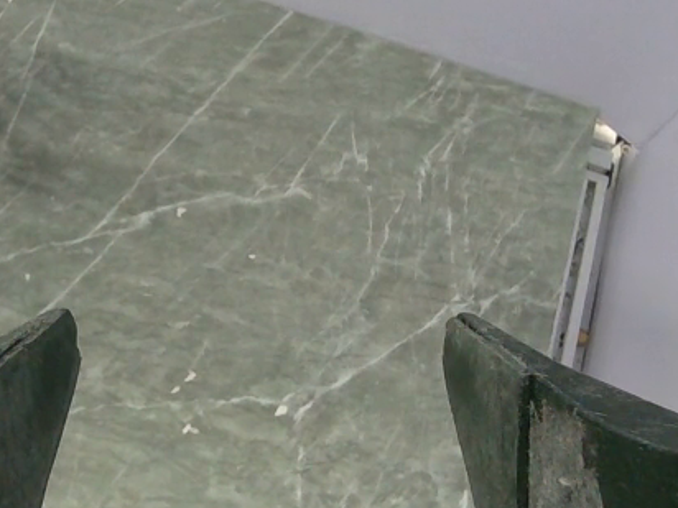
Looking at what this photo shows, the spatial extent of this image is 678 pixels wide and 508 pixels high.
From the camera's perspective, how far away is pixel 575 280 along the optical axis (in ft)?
1.983

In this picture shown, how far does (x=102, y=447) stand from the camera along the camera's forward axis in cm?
48.6

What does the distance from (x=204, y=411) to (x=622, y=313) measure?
358mm

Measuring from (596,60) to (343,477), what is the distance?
0.431m

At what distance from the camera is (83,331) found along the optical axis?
0.517m

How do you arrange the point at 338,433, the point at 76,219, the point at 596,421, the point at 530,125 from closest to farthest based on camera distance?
1. the point at 596,421
2. the point at 338,433
3. the point at 76,219
4. the point at 530,125

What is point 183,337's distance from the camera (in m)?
0.526

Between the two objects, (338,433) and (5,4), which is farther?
(5,4)

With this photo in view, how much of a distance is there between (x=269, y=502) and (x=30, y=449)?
0.404m

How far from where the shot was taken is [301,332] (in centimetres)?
54.0

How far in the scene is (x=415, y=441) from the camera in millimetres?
519

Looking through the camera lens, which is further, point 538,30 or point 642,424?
point 538,30

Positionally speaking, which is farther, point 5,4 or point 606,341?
point 5,4

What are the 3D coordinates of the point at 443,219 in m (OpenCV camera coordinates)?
(0.094, -0.031, 0.596)

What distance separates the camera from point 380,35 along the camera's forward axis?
26.04 inches

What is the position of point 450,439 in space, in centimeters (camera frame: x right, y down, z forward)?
(8.7, 14.7, 52.4)

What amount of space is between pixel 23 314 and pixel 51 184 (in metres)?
0.122

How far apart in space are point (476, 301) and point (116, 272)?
0.310m

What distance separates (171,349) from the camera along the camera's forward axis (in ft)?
1.710

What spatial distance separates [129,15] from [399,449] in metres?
0.490

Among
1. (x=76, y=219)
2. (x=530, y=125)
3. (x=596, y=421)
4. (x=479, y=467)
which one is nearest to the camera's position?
(x=596, y=421)

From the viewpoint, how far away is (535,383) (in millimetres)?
103

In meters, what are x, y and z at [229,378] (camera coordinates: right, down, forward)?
(-0.089, 0.101, 0.519)
